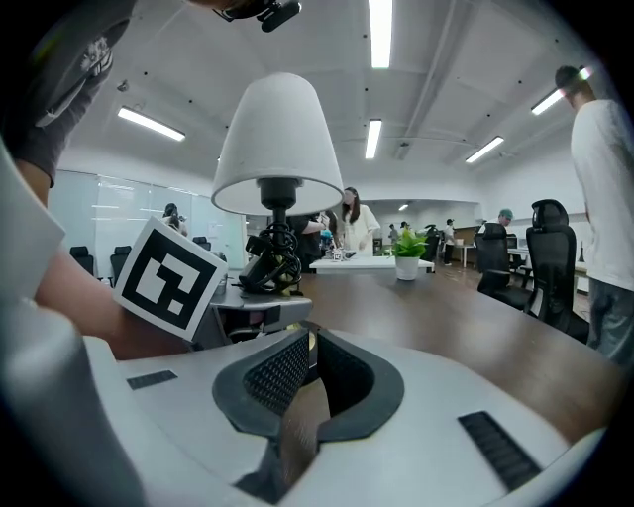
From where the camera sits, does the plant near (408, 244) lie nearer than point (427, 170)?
yes
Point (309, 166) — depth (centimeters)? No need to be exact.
approximately 12 cm
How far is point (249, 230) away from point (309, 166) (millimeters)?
approximately 5376 mm
